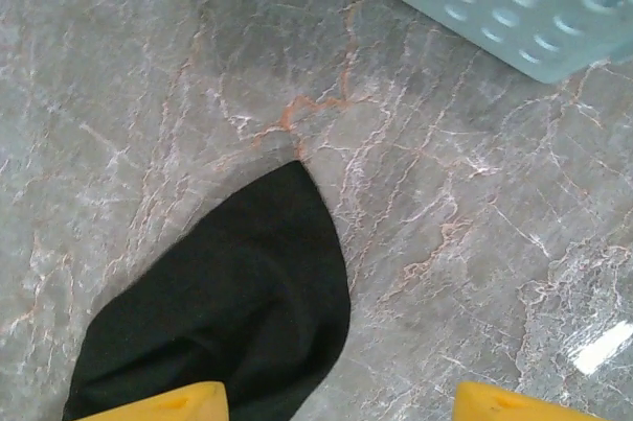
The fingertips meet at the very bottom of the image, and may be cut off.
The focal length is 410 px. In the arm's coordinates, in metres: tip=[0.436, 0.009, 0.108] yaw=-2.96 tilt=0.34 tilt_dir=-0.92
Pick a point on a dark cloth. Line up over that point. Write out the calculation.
Dark cloth: pixel (243, 307)
Going straight down, the gripper lands at: (372, 296)
Gap right in the picture ≈ -0.056 m
Gap up in the picture ≈ -0.005 m
Picture right, in the arm's axes = (cos(yaw), sin(yaw)) = (cos(-2.96), sin(-2.96)) = (-0.984, -0.181)
Picture up, in the arm's axes = (-sin(yaw), cos(yaw)) = (0.181, -0.984)
Move = gap right · picture right + gap up · picture up = -0.056 · (-0.984, -0.181) + (-0.005) · (0.181, -0.984) = (0.054, 0.015) m
Target = tip + move = (0.436, 0.009) + (0.054, 0.015) = (0.490, 0.024) m
Distance to move = √(0.054² + 0.015²) = 0.056 m
Lined up before the move (within 0.02 m)? 0.056 ≥ 0.02, so no
